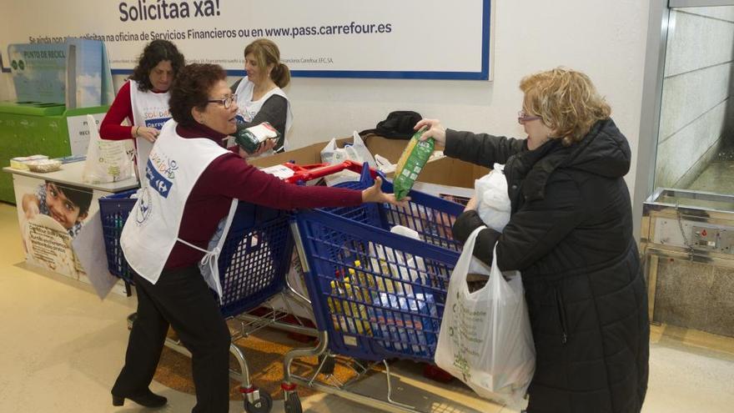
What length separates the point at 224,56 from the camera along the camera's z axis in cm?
473

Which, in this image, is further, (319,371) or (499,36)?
(499,36)

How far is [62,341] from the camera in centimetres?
343

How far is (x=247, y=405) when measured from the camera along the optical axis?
2.60m

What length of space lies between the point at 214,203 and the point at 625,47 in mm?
2151

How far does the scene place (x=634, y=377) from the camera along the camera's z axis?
1.85 m

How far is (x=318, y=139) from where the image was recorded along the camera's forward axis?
174 inches

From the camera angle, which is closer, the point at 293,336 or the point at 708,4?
the point at 708,4

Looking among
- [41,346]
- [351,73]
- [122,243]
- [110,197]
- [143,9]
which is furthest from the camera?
[143,9]

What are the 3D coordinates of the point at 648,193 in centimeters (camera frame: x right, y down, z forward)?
(139, -7, 313)

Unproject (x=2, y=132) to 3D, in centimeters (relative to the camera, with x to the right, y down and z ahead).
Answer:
(-344, -70, 600)

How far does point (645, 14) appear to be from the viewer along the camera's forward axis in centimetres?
301

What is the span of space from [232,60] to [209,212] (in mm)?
2773

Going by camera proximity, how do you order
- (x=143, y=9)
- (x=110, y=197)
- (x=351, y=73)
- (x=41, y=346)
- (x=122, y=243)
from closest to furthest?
1. (x=122, y=243)
2. (x=110, y=197)
3. (x=41, y=346)
4. (x=351, y=73)
5. (x=143, y=9)

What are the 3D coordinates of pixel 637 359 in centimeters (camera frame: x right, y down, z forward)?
(81, 45, 189)

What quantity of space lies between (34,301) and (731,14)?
13.6ft

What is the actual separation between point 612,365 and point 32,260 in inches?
162

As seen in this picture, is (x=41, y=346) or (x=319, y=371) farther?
(x=41, y=346)

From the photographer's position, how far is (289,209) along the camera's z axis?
2189 mm

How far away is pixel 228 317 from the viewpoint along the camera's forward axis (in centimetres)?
259

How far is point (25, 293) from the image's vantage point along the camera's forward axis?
4.08 m

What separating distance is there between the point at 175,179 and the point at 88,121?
1872mm

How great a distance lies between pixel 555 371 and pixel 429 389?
1.09 metres
